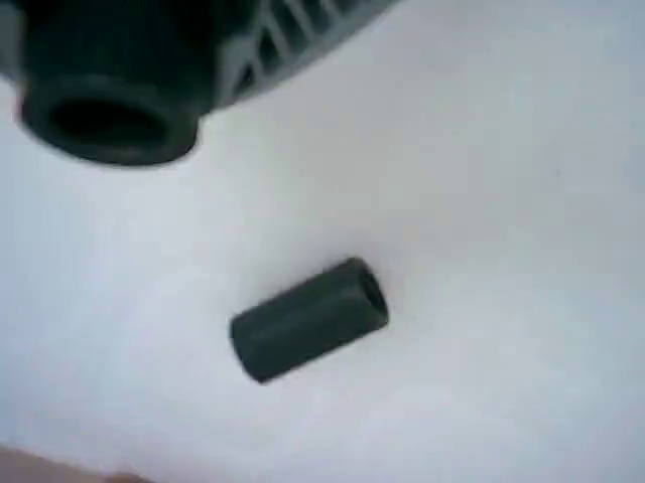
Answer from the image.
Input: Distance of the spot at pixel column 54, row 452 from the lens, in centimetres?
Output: 17.8 cm.
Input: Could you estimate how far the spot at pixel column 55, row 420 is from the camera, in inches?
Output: 7.3 in.
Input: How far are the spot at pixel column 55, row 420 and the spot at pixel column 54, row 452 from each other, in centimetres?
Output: 1.3 cm.
